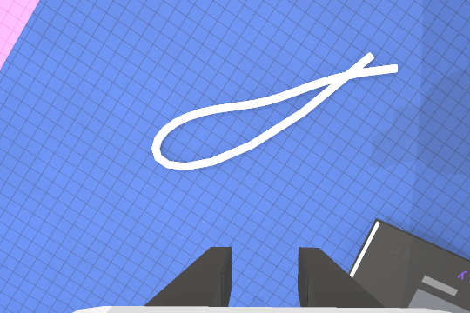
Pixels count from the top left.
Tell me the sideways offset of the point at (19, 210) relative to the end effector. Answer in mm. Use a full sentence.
I need to move sideways to line up with the point at (19, 210), and the move is 199 millimeters to the left.
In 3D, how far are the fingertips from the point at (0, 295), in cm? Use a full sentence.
The point at (0, 295) is located 27.3 centimeters from the end effector's fingertips.
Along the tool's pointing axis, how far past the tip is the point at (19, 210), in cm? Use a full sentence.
The gripper's remaining advance to be level with the point at (19, 210) is 13.5 centimeters.
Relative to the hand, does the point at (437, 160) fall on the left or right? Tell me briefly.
The point at (437, 160) is positioned to the gripper's right.
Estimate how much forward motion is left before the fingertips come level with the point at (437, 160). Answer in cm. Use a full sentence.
The approach-axis offset between the TCP and the point at (437, 160) is 13.4 centimeters.
